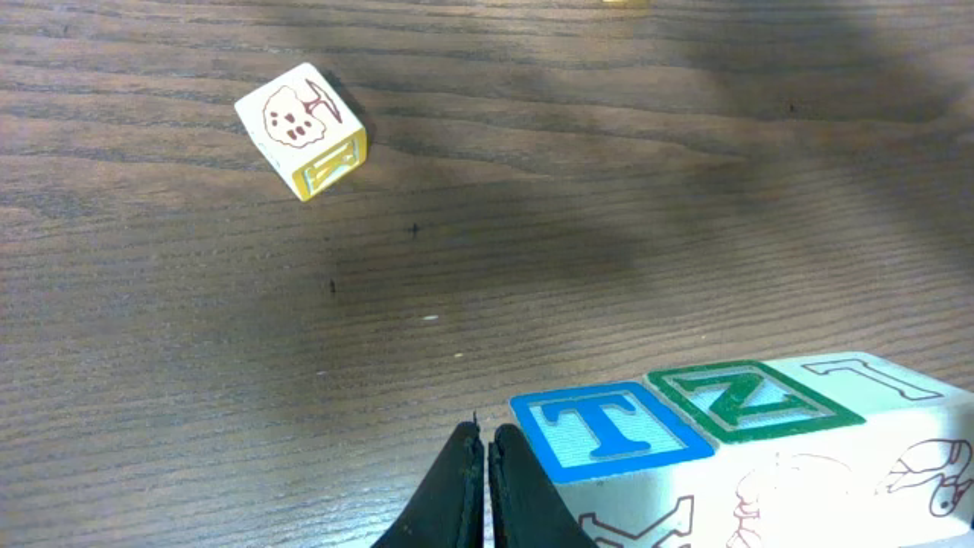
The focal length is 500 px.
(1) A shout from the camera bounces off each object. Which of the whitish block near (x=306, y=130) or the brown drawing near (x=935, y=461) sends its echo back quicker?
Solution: the brown drawing
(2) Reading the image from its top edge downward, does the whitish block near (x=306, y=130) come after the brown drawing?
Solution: no
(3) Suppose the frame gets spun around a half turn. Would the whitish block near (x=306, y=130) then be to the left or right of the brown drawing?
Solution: right
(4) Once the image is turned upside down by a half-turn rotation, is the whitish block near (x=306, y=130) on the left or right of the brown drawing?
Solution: right
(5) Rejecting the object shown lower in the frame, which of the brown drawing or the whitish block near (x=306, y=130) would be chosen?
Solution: the whitish block
